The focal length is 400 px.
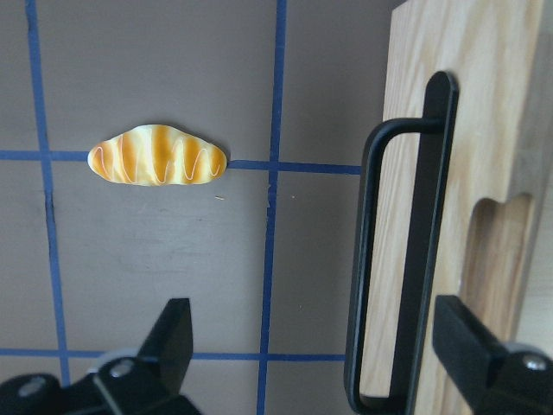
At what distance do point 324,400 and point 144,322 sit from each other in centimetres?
24.1

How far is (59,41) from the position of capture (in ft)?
1.259

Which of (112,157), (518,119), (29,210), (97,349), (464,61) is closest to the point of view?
(518,119)

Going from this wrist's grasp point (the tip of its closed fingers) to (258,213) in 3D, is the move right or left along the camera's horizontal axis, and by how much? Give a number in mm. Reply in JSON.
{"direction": "left", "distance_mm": 38}

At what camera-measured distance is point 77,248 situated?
436 millimetres

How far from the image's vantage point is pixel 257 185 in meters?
0.430

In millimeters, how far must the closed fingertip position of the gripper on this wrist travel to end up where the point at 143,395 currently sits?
84

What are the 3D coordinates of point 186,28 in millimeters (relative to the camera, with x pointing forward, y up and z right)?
(388, 170, -94)

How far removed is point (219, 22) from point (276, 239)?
0.229 m

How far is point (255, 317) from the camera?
0.470m

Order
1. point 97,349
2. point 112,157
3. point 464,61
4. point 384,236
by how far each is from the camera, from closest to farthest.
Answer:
point 464,61
point 384,236
point 112,157
point 97,349

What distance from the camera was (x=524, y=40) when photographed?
0.171m

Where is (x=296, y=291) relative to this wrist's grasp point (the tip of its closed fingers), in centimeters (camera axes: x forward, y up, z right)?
(30.6, -6.0, 0.4)

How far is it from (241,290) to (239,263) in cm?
3.4

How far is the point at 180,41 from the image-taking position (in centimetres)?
39.0

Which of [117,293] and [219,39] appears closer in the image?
[219,39]

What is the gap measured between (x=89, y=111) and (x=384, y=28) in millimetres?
303

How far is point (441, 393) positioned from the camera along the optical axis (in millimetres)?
209

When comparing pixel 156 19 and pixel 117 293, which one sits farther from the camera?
pixel 117 293

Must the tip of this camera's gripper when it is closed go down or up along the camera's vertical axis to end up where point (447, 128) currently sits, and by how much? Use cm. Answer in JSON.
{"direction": "up", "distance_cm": 8.2}

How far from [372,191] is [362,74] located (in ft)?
0.742

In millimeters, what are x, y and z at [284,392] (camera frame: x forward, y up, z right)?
(499, -231, 1)

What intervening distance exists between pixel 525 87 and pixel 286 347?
0.395 metres

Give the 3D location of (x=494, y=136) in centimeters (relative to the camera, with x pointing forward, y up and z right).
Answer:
(18.8, 3.3, 9.8)

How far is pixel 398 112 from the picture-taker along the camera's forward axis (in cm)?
35.0

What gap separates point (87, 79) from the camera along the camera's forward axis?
1.291 feet
